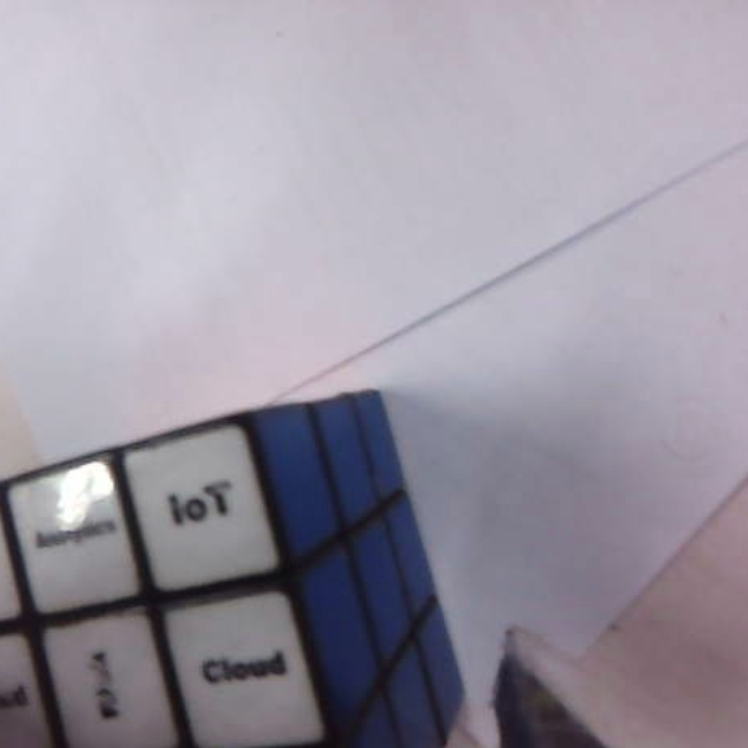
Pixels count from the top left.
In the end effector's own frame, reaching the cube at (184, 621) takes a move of 0.1 centimeters left, 1.3 centimeters up and 0.3 centimeters back.
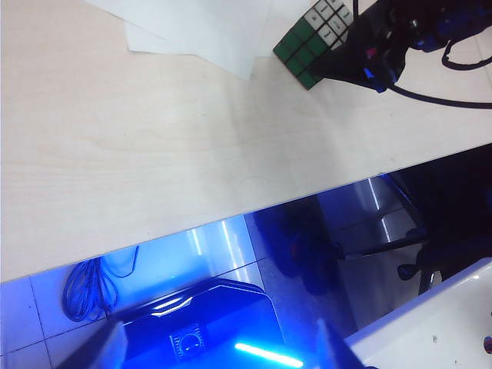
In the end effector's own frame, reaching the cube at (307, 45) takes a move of 6.0 centimeters right, 3.3 centimeters up and 30.2 centimeters forward.
